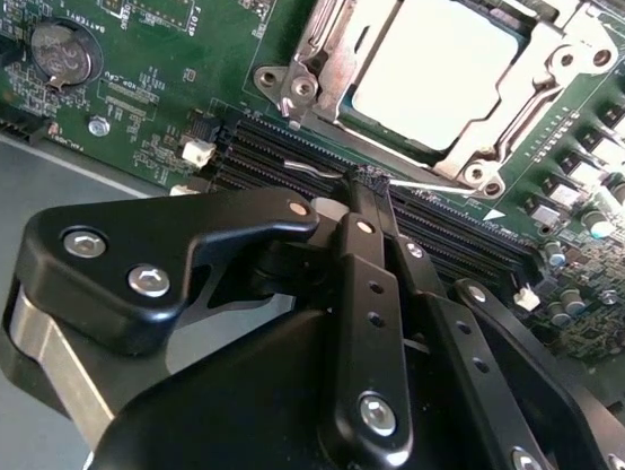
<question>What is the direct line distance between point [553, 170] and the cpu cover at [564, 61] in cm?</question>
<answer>4.2 centimeters</answer>
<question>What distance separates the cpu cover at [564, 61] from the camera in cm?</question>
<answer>13.5 centimeters</answer>
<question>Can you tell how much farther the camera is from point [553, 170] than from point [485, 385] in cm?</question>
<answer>8.5 centimeters</answer>
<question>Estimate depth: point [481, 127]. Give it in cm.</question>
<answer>14.9 centimeters</answer>
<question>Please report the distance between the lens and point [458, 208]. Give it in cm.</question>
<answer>17.8 centimeters</answer>
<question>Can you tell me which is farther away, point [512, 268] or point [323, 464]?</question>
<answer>Point [512, 268]</answer>
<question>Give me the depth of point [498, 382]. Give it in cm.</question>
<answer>8.1 centimeters</answer>
